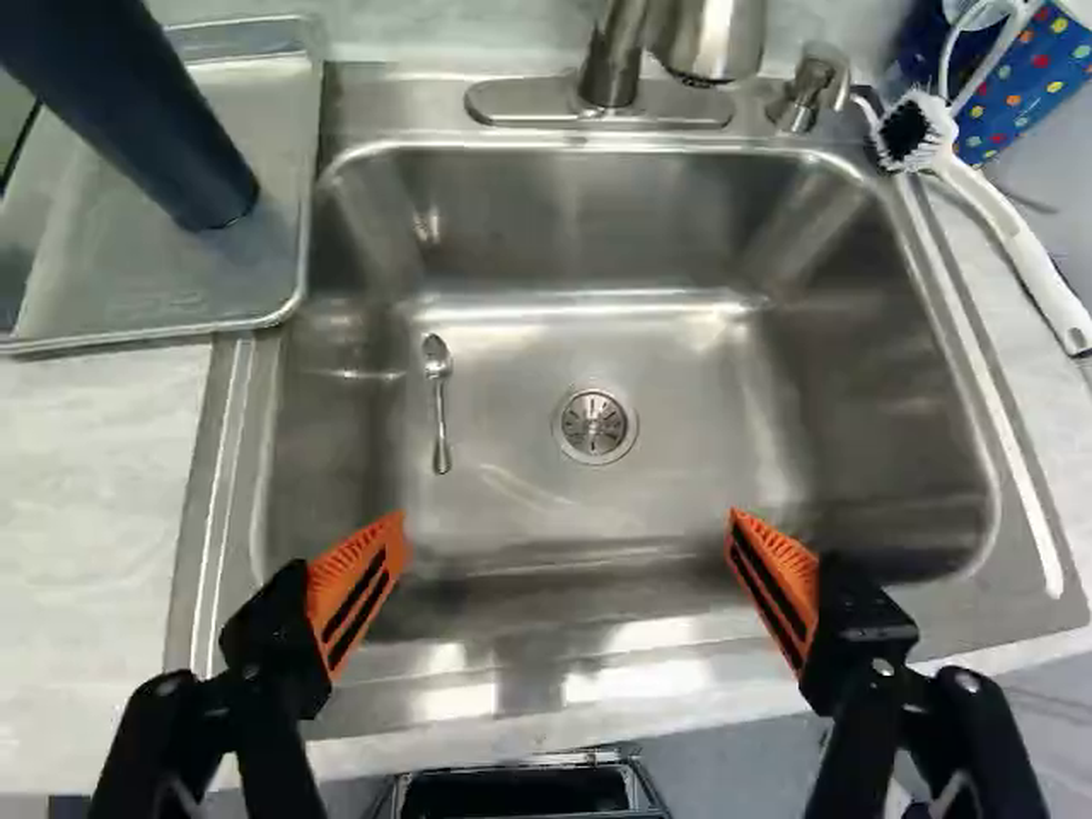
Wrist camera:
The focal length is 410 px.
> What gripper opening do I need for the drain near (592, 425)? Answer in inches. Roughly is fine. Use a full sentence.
The drain near (592, 425) is approximately 4 inches in width.
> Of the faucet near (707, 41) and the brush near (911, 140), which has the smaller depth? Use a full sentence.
Looking at the faucet near (707, 41) and the brush near (911, 140), what sits nearer the lens is the faucet.
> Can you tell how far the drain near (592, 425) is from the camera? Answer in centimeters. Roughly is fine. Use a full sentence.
The drain near (592, 425) is at a depth of 52 centimeters.
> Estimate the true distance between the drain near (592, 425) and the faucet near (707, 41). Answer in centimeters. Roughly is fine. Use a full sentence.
The drain near (592, 425) and the faucet near (707, 41) are 39 centimeters apart.
